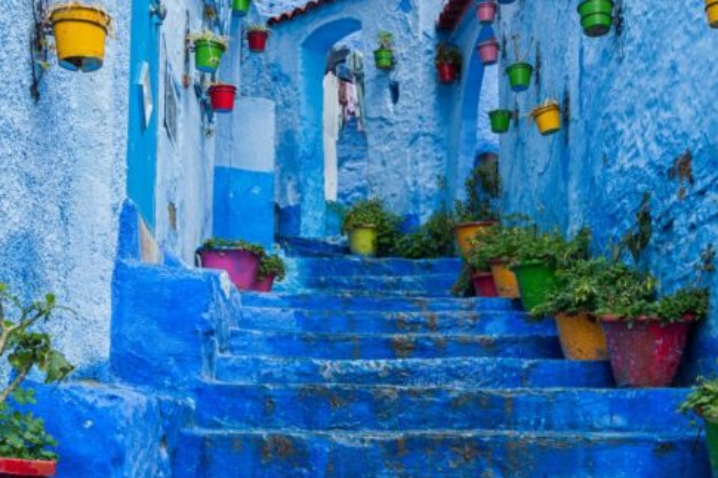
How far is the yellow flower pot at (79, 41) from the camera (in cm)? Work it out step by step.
Endpoints: (78, 2), (78, 71)
True size ≈ 26.2 cm
Size in the image = 71 - 2 = 69 px
Focal length ≈ 1410 px
Distance from the camera = focal length · true size / size in the image = 1410 · 26.2 / 69 = 535.4 cm
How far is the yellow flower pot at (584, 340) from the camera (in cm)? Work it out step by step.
Endpoints: (557, 337), (605, 337)
True size ≈ 27.9 cm
Size in the image = 605 - 557 = 48 px
Distance from the camera = focal length · true size / size in the image = 1410 · 27.9 / 48 = 819.6 cm
